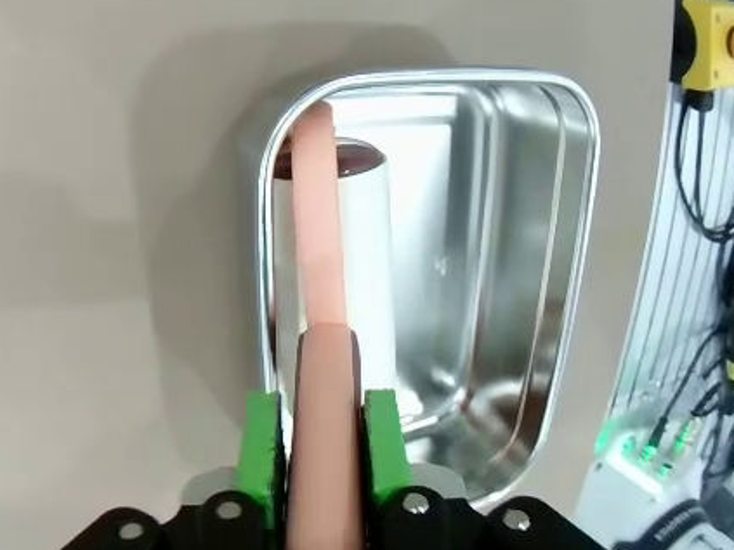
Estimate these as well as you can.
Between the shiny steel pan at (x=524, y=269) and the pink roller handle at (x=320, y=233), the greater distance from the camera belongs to the shiny steel pan.
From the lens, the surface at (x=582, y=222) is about 224 millimetres away.
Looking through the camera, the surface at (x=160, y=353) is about 231 millimetres away.
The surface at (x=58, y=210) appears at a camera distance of 193 millimetres.
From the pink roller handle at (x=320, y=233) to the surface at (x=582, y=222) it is 108 millimetres.
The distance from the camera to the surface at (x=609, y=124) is 292 millimetres.
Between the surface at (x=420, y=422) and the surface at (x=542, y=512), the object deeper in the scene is the surface at (x=420, y=422).
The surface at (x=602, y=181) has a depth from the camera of 303 millimetres.
